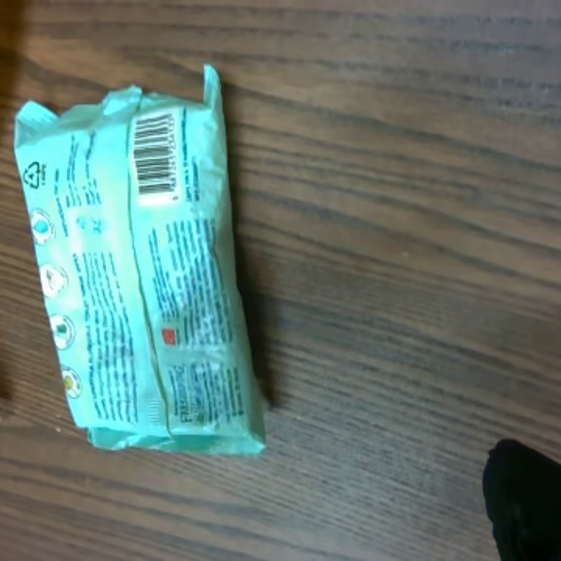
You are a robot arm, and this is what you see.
(1) Would the barcode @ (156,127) have to shift to the right or to the left to be centred horizontally in the shot?
Solution: Right
(2) Tell me: which way should the gripper move sideways to line up with the green packet, left or right?
Solution: Left
(3) What's the vertical direction in the image for the gripper to retreat from the green packet?
Solution: Down
